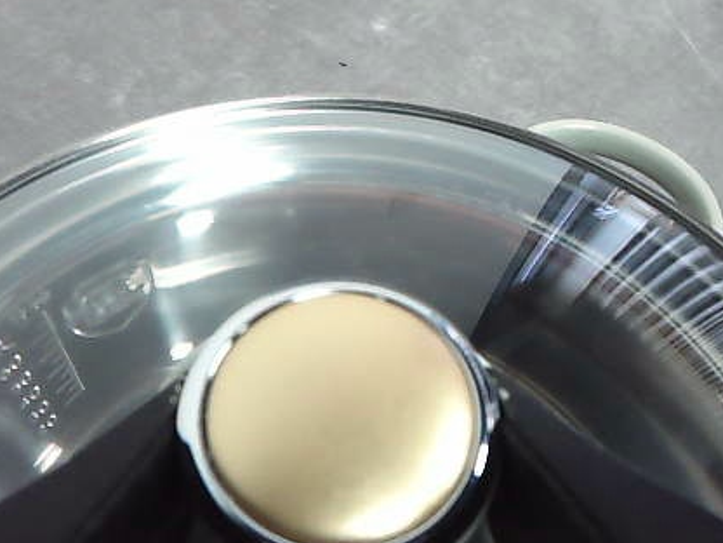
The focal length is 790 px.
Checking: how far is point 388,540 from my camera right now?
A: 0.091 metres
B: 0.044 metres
A
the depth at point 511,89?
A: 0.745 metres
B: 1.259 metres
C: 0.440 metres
C
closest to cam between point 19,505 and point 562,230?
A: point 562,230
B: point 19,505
B
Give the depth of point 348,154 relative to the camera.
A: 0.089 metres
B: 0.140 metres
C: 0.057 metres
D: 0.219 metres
D
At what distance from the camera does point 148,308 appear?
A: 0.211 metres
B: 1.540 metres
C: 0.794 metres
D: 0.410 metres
A
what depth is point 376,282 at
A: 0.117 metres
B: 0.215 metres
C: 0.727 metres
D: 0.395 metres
B
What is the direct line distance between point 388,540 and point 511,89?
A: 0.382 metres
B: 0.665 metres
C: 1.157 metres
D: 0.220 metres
A
